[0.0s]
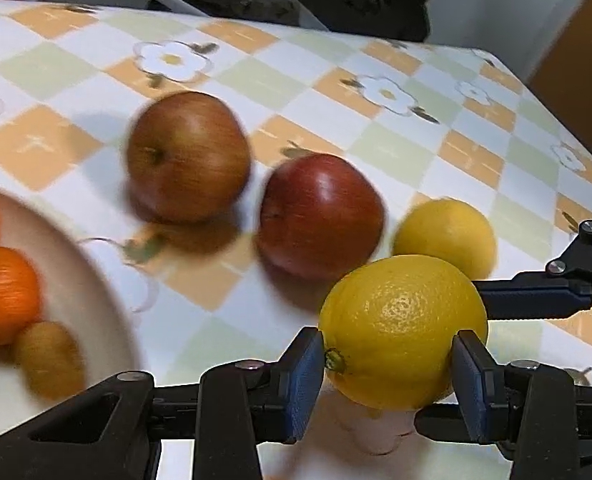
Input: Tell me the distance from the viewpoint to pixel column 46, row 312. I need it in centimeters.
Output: Approximately 19.6 cm.
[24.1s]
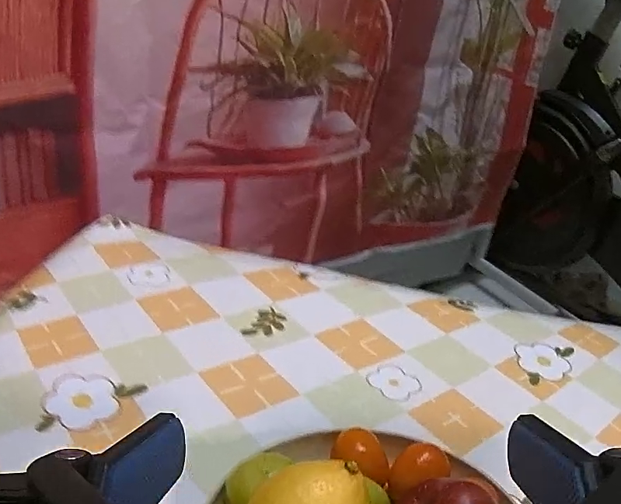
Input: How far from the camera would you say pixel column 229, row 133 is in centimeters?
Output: About 88.0 cm from the camera.
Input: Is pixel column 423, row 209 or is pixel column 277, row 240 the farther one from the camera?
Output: Farther: pixel column 423, row 209
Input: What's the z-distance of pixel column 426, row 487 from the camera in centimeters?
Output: Close to 27.1 cm.
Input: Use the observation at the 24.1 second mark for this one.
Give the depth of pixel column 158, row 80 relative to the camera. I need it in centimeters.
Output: Roughly 76.6 cm.
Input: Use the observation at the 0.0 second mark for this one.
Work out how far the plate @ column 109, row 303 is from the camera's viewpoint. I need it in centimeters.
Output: 19.1 cm, roughly.
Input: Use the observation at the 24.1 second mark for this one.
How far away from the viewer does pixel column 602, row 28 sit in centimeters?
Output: 119.9 cm or so.
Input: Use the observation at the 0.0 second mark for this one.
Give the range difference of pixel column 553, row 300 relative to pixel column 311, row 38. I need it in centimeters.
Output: About -26.6 cm.
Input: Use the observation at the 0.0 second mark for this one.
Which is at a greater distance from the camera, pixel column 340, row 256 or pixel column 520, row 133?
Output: I think pixel column 520, row 133.
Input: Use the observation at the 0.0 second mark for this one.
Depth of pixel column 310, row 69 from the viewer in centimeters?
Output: Approximately 41.1 cm.
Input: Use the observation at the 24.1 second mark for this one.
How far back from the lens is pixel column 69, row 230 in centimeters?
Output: Depth: 77.5 cm.
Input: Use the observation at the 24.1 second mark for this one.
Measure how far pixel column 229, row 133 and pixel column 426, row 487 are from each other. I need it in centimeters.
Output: Around 70.3 cm.
